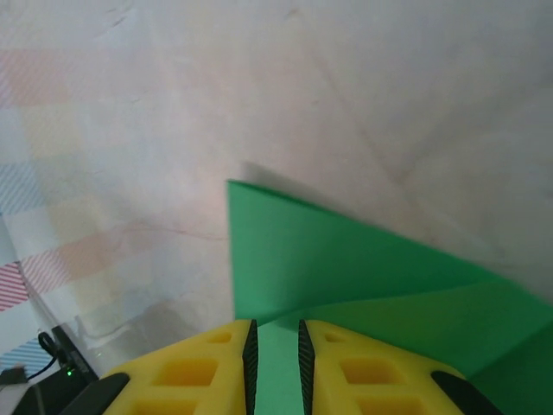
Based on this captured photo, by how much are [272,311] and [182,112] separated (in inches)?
2.76

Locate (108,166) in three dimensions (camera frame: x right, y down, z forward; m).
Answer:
(-0.082, -0.021, 0.170)

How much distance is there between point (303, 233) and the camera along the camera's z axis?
0.087 m

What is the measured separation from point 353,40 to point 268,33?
0.023m

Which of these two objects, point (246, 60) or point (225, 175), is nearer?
point (246, 60)

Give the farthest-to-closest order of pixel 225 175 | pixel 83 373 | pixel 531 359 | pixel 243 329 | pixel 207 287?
pixel 83 373 > pixel 207 287 > pixel 225 175 > pixel 243 329 > pixel 531 359

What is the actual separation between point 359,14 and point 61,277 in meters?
0.390

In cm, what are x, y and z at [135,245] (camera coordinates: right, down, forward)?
(-7.2, 2.0, 17.8)

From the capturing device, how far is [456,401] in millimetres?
53

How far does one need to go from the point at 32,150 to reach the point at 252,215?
0.837 feet

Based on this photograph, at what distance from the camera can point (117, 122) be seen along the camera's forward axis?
147 mm

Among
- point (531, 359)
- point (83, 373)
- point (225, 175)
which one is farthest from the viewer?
point (83, 373)

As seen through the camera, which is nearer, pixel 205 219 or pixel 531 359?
pixel 531 359

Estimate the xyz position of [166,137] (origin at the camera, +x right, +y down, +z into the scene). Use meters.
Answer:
(-0.039, -0.026, 0.123)

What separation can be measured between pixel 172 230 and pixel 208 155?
0.159 ft

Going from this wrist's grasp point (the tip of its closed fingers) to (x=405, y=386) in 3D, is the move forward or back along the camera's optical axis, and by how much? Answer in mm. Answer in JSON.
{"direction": "back", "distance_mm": 35}

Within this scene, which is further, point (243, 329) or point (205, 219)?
point (205, 219)

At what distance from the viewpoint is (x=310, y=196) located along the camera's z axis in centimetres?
8.5

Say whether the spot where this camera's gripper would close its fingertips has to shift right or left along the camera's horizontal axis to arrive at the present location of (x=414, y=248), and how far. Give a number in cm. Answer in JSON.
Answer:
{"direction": "right", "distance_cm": 2.7}

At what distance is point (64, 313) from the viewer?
411mm

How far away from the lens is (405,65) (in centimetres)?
6.0

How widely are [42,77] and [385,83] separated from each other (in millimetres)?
211

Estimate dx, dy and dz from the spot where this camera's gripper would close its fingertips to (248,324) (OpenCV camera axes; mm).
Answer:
(-8, -6, -8)

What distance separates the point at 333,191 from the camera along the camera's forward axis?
0.080 m

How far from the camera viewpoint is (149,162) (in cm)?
13.8

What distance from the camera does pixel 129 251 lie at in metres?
0.187

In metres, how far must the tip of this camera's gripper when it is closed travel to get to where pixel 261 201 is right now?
0.038
